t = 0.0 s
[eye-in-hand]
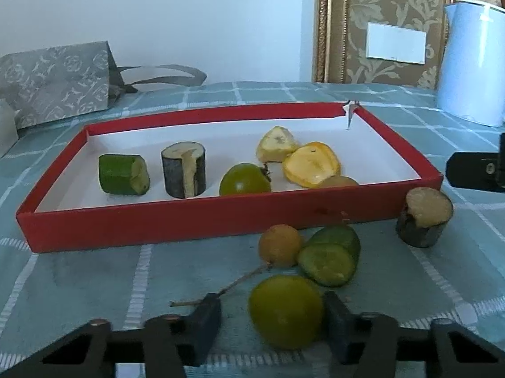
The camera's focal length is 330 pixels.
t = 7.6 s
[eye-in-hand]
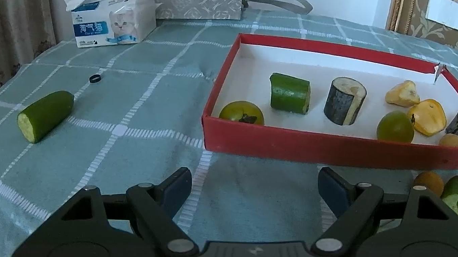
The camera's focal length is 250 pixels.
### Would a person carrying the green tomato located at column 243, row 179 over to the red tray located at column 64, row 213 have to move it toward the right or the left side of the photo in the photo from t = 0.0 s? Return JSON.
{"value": "left"}

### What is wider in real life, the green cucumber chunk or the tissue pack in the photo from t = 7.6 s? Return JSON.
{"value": "tissue pack"}

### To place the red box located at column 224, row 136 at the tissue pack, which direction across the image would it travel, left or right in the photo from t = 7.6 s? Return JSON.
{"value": "left"}

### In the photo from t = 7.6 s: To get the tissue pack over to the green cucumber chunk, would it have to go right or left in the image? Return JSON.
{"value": "right"}

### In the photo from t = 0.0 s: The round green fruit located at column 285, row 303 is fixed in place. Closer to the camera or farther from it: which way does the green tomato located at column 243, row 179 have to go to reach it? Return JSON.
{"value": "closer"}

